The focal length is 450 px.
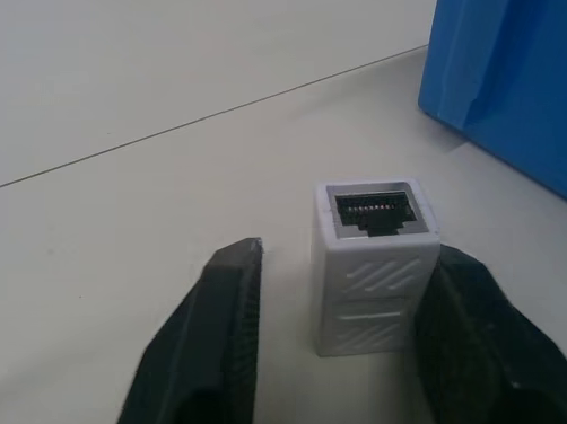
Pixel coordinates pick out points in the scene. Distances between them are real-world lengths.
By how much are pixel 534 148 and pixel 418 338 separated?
71 mm

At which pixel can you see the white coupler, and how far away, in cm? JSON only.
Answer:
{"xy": [375, 266], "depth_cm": 7.9}

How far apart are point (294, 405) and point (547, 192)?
0.099 metres

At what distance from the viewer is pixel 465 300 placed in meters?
0.073

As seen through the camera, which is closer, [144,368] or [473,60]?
[144,368]

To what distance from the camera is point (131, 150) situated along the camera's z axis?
0.147 meters

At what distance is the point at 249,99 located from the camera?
0.166 metres

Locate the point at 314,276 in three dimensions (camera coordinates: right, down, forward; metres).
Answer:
(0.007, 0.014, 0.093)

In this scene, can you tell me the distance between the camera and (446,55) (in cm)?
13.1

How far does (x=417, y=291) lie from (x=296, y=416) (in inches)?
1.31

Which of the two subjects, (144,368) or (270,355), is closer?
(144,368)

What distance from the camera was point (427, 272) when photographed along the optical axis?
82 mm

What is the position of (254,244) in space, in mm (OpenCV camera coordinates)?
(-6, 7, 99)

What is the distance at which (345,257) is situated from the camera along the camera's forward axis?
0.249 ft

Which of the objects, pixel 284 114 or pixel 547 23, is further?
pixel 284 114

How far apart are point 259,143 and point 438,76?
0.202 feet

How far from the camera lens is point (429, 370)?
8.4cm

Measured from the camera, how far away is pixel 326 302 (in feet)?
0.277
